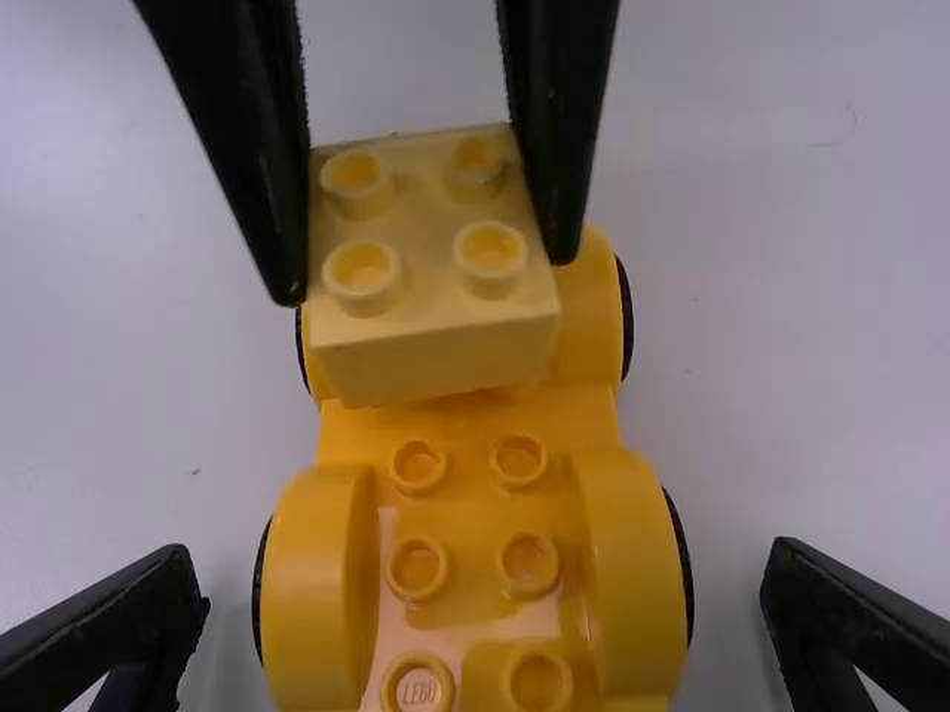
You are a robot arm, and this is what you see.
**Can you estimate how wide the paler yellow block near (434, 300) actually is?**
Maybe 30 millimeters.

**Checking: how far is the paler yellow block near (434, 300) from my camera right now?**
Somewhere near 75 millimeters.

